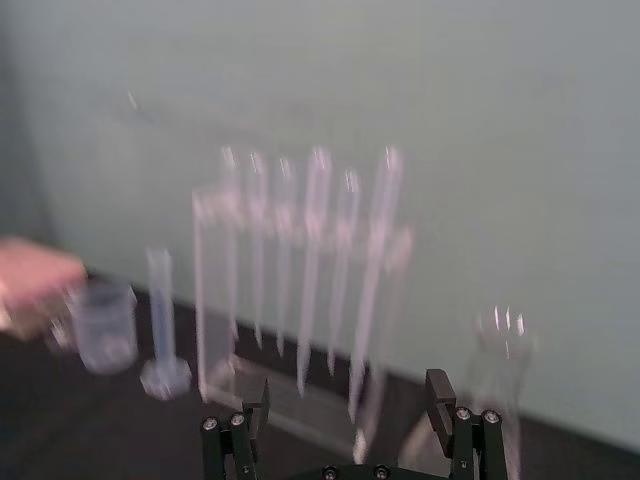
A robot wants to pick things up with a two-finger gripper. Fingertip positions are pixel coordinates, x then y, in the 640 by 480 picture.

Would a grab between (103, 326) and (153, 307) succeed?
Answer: No

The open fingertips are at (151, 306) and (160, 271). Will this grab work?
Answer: Yes

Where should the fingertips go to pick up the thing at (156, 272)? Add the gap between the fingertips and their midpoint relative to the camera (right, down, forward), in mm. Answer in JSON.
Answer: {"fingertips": [[145, 299], [176, 276]], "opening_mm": 40, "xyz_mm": [-138, 35, 334]}

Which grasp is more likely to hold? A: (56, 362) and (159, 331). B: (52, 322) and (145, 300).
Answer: B

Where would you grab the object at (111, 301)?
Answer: [[60, 334], [147, 314]]

